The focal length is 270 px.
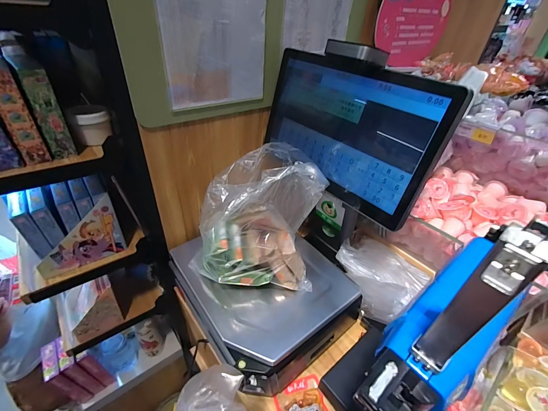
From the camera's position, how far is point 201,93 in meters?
0.524

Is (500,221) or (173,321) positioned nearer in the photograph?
(500,221)

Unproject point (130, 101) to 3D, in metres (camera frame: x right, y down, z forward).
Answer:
(-0.246, -0.179, 0.464)

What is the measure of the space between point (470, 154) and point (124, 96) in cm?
73.6

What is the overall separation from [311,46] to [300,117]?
0.200 m

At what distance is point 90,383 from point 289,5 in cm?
112.3

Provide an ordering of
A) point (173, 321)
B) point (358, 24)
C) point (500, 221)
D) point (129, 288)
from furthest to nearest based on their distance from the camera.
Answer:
1. point (173, 321)
2. point (129, 288)
3. point (358, 24)
4. point (500, 221)

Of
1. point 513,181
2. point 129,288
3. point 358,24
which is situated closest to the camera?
point 513,181

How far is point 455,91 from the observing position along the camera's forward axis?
374mm

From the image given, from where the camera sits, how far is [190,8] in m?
0.447

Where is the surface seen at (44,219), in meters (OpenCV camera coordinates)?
(-0.435, 0.027, 0.514)

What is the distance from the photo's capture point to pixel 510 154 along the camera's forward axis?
22.04 inches

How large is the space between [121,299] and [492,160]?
105.7 cm

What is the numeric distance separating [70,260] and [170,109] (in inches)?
15.44

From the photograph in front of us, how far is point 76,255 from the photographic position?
1.915ft

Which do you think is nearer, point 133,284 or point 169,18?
point 169,18

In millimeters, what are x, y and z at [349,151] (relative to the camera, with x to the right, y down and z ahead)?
(143, -102, 518)

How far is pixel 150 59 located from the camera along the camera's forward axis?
1.472 ft

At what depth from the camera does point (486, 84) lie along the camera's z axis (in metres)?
0.804

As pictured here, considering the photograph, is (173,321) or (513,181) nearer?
(513,181)

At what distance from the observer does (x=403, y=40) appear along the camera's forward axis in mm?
810

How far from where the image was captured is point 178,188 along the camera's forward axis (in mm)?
620

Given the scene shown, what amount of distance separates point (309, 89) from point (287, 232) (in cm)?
30.3
